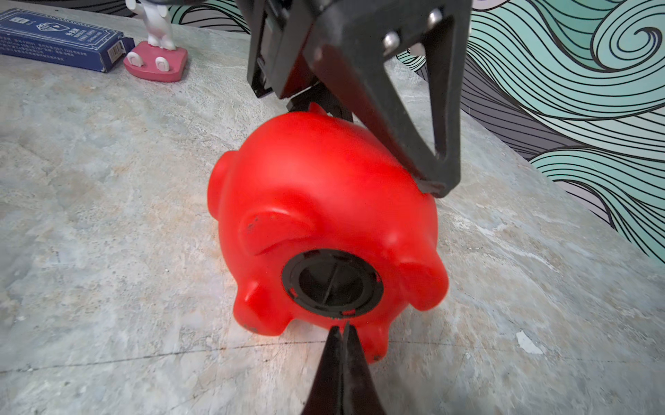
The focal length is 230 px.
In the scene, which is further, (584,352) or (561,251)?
(561,251)

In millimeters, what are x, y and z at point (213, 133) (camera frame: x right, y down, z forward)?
(-124, -66, 231)

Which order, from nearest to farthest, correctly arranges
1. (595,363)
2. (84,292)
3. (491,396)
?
1. (84,292)
2. (491,396)
3. (595,363)

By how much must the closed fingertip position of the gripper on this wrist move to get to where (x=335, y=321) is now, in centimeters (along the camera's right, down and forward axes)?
(-0.2, 0.2, 1.7)

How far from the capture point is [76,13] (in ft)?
0.986

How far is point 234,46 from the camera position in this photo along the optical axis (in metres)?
0.379

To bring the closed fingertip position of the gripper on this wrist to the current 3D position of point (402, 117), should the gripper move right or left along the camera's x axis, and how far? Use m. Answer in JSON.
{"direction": "right", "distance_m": 0.023}

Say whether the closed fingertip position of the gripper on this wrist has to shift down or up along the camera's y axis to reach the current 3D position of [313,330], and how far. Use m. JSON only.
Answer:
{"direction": "down", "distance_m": 0.022}

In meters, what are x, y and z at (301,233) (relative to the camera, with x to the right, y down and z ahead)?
(-0.013, 0.009, 0.083)

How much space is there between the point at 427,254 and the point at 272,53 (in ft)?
0.338

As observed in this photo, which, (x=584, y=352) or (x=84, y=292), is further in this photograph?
(x=584, y=352)

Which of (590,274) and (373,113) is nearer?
(373,113)

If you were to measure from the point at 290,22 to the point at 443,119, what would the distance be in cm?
6.9

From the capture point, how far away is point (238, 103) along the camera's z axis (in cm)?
27.4

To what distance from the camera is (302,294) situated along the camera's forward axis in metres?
0.105

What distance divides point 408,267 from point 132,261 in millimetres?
159

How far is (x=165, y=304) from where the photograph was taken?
0.131 meters

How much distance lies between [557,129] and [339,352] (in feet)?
1.716

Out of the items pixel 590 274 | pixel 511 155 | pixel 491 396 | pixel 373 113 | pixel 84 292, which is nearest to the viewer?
pixel 373 113

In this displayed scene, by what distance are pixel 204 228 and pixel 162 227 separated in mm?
25

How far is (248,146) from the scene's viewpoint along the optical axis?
0.316 feet

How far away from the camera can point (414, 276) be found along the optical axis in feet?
0.290

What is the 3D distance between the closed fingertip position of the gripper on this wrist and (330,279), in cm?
2.2

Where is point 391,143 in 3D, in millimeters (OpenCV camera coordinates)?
(20, -22, 89)

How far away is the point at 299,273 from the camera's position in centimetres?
10.0

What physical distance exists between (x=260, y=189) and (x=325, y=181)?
0.079 feet

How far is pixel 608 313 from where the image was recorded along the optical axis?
23.7 centimetres
